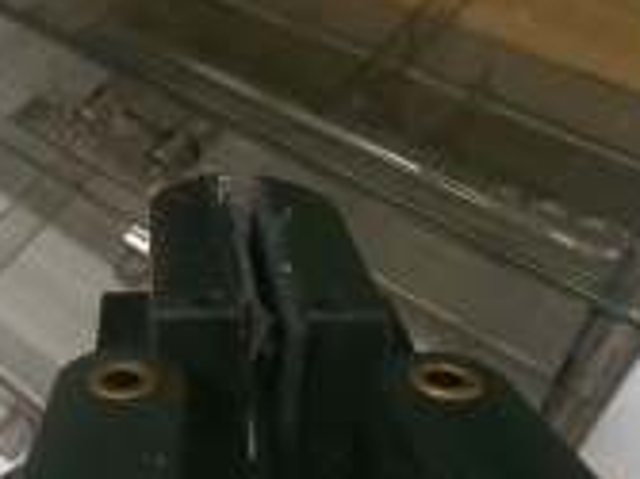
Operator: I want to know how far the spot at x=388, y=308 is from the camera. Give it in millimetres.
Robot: 80
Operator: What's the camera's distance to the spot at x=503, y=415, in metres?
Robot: 0.071
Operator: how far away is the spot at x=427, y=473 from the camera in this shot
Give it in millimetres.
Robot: 66
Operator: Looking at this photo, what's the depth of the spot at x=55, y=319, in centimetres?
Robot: 27.0
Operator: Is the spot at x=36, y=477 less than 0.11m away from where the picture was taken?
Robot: Yes
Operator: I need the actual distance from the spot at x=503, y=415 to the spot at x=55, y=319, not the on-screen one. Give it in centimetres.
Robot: 22.3
